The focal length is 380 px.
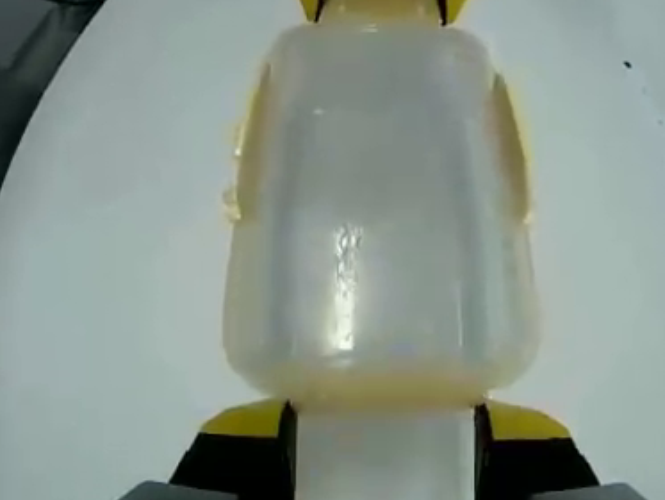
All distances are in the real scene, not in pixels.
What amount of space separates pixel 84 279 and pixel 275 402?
0.174m

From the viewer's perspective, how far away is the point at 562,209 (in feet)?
0.684

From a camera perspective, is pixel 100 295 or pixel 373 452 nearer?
pixel 373 452

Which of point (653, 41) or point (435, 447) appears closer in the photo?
point (435, 447)

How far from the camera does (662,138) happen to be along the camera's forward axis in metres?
0.231

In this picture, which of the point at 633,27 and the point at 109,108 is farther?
the point at 633,27

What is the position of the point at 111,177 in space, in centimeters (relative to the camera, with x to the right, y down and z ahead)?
(-15.7, -4.9, 22.9)

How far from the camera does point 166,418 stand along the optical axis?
175mm

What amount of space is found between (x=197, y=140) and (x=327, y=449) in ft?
0.668

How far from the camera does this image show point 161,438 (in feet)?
0.562

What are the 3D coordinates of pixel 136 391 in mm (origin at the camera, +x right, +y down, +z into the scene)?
(-111, 78, 180)

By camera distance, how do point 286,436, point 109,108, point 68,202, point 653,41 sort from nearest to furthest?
1. point 286,436
2. point 68,202
3. point 109,108
4. point 653,41

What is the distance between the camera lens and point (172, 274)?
0.204 meters

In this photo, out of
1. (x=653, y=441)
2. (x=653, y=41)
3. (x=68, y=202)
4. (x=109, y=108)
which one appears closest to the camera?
(x=653, y=441)

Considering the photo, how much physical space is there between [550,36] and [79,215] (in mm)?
424

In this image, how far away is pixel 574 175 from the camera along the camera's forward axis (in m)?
0.218

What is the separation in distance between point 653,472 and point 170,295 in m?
0.321

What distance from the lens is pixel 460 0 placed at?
148 mm

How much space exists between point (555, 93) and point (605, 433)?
0.252 m

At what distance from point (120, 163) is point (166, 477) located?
203 millimetres

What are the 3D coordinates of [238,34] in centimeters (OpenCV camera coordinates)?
(-8.5, -17.9, 27.5)

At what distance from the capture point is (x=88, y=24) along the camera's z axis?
12.22 inches

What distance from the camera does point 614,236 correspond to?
201mm
